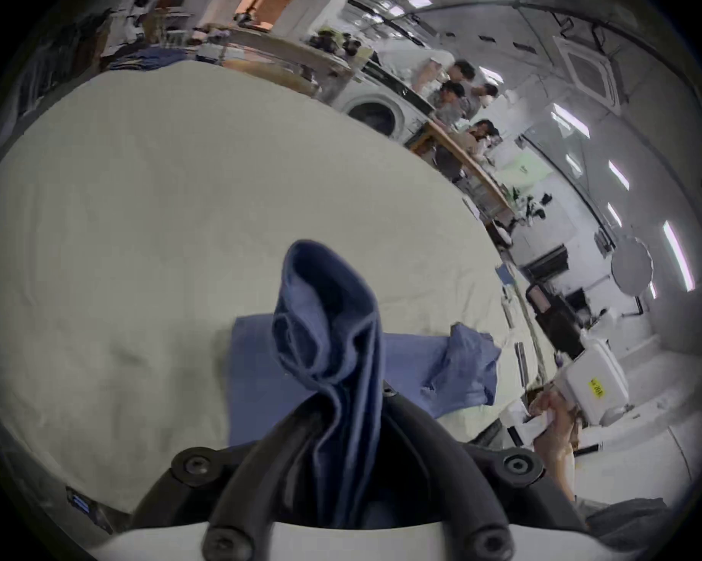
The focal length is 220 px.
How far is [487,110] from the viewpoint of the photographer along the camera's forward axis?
4.116 m

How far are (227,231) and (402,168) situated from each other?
68.8cm

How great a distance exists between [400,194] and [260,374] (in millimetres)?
549

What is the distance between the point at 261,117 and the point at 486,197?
17.091 ft

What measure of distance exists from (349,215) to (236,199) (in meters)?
0.196

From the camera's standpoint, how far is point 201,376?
0.154 meters

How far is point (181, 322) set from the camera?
6.42 inches

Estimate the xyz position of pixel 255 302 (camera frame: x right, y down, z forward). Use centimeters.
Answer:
(-10.1, 2.3, 21.7)

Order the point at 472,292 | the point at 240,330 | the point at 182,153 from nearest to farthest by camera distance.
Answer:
the point at 240,330
the point at 182,153
the point at 472,292

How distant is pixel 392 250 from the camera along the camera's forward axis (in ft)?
1.321

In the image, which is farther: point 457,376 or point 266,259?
point 457,376

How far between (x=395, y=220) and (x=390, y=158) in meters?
0.393

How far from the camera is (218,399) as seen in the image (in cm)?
15.3

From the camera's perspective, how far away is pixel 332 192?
1.269 feet

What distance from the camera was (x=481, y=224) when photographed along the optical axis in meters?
1.069

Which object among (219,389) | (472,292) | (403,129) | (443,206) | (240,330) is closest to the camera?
(219,389)

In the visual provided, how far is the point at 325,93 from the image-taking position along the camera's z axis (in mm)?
1163

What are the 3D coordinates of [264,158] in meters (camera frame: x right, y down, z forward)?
(-0.154, -0.219, 0.331)

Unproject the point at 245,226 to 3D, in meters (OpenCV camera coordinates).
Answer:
(-0.134, -0.068, 0.251)

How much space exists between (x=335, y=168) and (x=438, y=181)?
2.352 feet

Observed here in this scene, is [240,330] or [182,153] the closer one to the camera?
[240,330]

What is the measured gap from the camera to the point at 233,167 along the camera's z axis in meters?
0.281

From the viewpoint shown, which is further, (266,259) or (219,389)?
(266,259)
